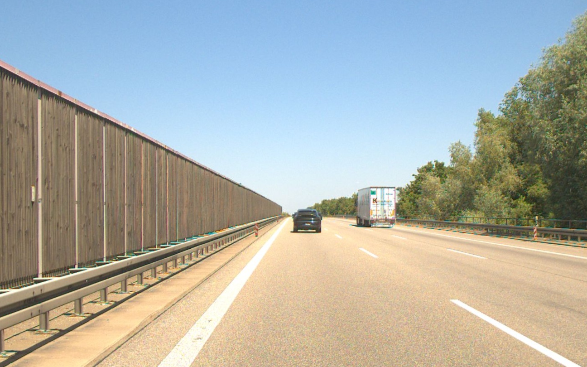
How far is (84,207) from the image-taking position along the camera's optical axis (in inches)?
559

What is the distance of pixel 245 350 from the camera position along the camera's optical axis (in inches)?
322

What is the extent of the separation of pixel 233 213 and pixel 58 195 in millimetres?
36464

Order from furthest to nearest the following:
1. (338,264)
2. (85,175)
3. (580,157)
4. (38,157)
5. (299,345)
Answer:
(580,157) → (338,264) → (85,175) → (38,157) → (299,345)

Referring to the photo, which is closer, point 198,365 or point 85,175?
point 198,365

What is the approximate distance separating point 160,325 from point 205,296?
338 cm

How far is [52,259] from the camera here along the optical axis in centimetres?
1226

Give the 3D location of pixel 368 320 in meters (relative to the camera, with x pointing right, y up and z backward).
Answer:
(1.07, -1.86, -10.36)

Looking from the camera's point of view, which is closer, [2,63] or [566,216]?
[2,63]

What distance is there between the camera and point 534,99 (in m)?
49.1

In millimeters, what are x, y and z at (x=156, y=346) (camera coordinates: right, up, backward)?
(-1539, -1746, -8199)

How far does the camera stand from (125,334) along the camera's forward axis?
8640 millimetres

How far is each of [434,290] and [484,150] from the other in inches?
2315

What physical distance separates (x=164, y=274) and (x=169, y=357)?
895 cm

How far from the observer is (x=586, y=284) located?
16.1 meters

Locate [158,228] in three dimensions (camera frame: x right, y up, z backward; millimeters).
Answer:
(-3993, -1265, -21775)

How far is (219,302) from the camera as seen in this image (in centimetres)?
1227

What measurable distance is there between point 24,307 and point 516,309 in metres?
7.97

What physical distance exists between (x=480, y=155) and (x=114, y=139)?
6018 cm

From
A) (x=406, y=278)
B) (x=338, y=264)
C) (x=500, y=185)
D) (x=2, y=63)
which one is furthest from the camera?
(x=500, y=185)

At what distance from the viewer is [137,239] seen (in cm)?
1880

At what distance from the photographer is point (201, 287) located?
14.7 metres

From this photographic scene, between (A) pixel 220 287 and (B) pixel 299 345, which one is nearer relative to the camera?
(B) pixel 299 345
